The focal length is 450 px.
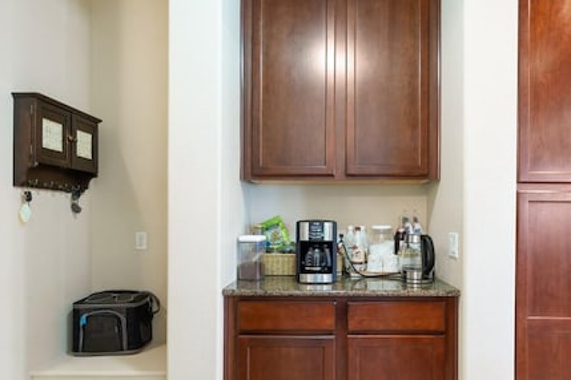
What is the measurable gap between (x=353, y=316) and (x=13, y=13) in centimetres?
218

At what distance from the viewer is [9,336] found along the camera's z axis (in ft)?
7.37

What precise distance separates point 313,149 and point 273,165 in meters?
0.24

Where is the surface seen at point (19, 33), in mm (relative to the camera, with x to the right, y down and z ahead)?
(-1275, -752, 2392)

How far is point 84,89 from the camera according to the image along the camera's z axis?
2924 mm

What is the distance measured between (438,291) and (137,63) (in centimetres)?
226

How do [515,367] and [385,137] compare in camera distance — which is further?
[385,137]

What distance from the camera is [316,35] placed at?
251 cm

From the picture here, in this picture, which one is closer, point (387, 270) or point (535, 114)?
point (535, 114)

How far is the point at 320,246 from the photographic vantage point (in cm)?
235

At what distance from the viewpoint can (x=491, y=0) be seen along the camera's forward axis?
2.00m

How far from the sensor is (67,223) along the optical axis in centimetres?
271

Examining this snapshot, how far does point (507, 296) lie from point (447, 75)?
1.16 m

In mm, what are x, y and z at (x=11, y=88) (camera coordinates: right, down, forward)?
(-1284, -475, 2324)

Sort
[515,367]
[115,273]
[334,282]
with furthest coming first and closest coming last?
[115,273] → [334,282] → [515,367]

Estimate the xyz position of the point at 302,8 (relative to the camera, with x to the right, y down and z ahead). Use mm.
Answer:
(107, -995, 2532)

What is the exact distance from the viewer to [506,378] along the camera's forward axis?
1.89 m

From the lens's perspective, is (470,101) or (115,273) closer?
(470,101)

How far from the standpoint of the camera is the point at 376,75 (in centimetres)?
246

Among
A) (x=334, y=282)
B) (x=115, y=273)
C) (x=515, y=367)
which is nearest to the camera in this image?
(x=515, y=367)

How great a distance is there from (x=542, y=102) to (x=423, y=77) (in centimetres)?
63

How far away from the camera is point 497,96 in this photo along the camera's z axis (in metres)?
1.97

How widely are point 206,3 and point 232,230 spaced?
3.56ft
